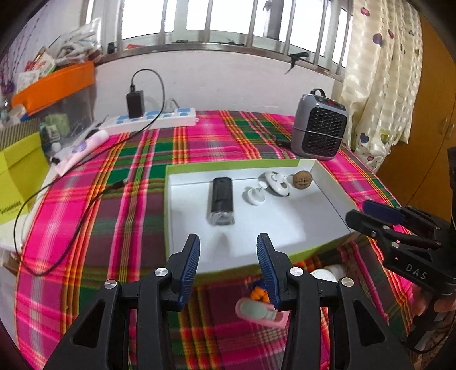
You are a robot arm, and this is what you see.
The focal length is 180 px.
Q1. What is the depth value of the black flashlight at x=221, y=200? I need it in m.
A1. Close to 0.198 m.

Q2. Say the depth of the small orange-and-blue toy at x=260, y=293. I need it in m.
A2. About 0.137 m from the camera.

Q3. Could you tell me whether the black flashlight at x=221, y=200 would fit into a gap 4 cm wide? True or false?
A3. True.

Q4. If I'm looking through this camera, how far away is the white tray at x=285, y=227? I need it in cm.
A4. 20.5 cm, roughly.

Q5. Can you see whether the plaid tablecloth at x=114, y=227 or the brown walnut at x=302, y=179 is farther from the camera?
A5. the brown walnut

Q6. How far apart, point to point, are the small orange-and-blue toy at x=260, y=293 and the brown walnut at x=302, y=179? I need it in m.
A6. Around 0.176 m, point to point.

